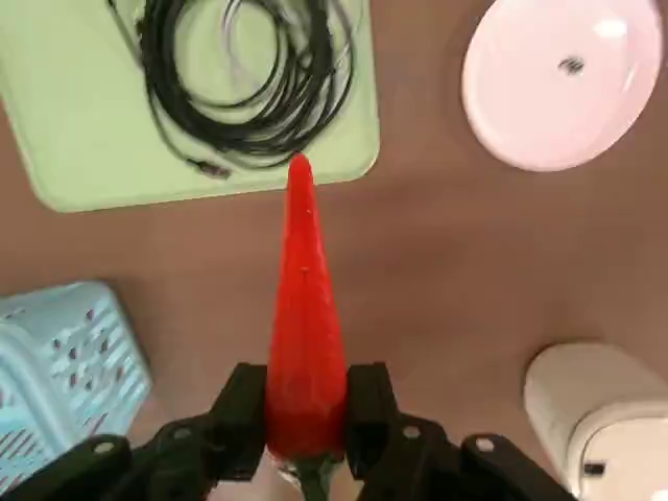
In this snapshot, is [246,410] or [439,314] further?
[439,314]

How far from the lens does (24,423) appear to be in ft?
1.053

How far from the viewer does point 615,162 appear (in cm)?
42.5

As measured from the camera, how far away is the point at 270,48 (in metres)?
0.398

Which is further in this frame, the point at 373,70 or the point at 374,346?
the point at 374,346

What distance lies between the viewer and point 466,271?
18.33 inches

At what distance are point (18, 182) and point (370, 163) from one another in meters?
0.391

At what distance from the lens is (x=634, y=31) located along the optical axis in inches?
14.92

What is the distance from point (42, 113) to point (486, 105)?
461mm

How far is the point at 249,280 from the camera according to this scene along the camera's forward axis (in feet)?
1.557

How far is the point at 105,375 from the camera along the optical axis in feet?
1.386

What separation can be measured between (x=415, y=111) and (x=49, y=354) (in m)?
0.407

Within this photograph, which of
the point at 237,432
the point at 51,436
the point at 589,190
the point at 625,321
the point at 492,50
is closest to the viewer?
the point at 237,432

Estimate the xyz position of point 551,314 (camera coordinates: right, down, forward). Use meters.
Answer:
(0.256, 0.072, 0.479)

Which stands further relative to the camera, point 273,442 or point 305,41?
point 305,41

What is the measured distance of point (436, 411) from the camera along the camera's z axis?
0.525 m

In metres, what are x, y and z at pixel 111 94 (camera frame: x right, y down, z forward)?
(-0.234, -0.166, 0.414)

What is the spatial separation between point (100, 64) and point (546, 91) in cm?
45.0

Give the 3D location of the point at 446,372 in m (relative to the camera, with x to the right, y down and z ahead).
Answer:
(0.137, 0.148, 0.507)

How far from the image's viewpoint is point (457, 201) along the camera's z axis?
1.448 feet

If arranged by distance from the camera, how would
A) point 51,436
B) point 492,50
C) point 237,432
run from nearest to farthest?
point 237,432 < point 51,436 < point 492,50

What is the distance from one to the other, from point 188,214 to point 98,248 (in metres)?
0.119

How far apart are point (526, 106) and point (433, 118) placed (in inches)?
3.64
